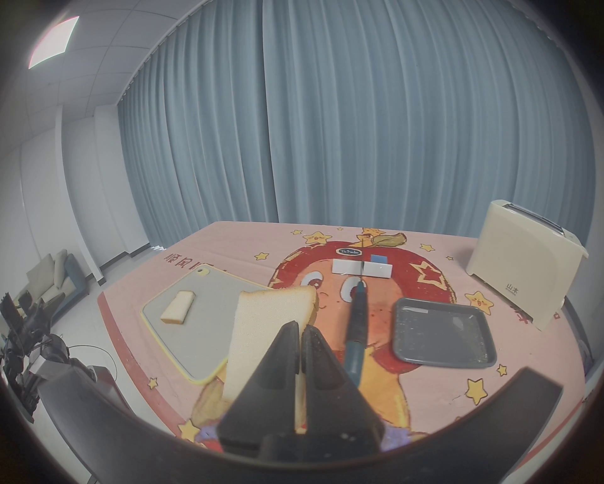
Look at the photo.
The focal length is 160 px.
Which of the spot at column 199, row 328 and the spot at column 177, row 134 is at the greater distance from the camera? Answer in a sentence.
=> The spot at column 177, row 134 is deeper.
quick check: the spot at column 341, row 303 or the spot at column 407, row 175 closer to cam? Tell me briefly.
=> The spot at column 341, row 303.
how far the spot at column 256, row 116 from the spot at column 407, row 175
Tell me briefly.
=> Roughly 99 cm in a straight line.
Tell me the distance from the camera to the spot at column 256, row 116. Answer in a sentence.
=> It's roughly 87 cm from the lens.
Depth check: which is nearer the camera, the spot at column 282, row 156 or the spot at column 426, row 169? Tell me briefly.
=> The spot at column 426, row 169.
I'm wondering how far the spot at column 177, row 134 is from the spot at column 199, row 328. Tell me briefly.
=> Best guess: 184 cm.
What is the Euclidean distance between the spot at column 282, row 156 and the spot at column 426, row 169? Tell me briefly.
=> 86 cm
